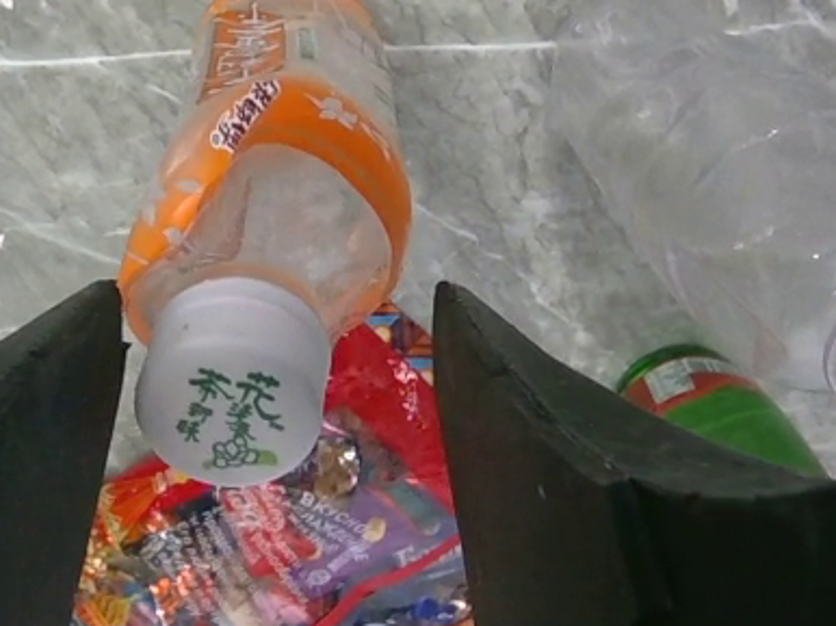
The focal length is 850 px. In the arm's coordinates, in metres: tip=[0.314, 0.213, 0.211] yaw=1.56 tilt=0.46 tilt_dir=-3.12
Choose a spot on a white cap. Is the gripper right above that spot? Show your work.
White cap: pixel (232, 382)
Spot straight below the gripper: (273, 304)
Gap right in the picture ≈ -0.005 m
Gap up in the picture ≈ -0.001 m
Picture right, in the arm's axes = (cos(yaw), sin(yaw)) = (cos(1.56), sin(1.56)) = (0.011, 1.000)
Picture up, in the arm's axes = (-sin(yaw), cos(yaw)) = (-1.000, 0.011)
Move = gap right · picture right + gap up · picture up = -0.005 · (0.011, 1.000) + (-0.001) · (-1.000, 0.011) = (0.001, -0.005) m
Goal = tip + move = (0.314, 0.213) + (0.001, -0.005) = (0.315, 0.208) m
Length of the move = √(0.001² + (-0.005)²) = 0.005 m
Lined up (within 0.02 m)? 0.005 < 0.02, so yes
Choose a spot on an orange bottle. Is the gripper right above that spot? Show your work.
Orange bottle: pixel (271, 230)
Spot straight below the gripper: (273, 304)
Gap right in the picture ≈ 0.000 m
Gap up in the picture ≈ 0.011 m
Picture right, in the arm's axes = (cos(yaw), sin(yaw)) = (cos(1.56), sin(1.56)) = (0.011, 1.000)
Picture up, in the arm's axes = (-sin(yaw), cos(yaw)) = (-1.000, 0.011)
Move = gap right · picture right + gap up · picture up = 0.000 · (0.011, 1.000) + 0.011 · (-1.000, 0.011) = (-0.011, 0.000) m
Goal = tip + move = (0.314, 0.213) + (-0.011, 0.000) = (0.303, 0.213) m
Length of the move = √((-0.011)² + 0.000²) = 0.011 m
Lined up (within 0.02 m)? 0.011 < 0.02, so yes
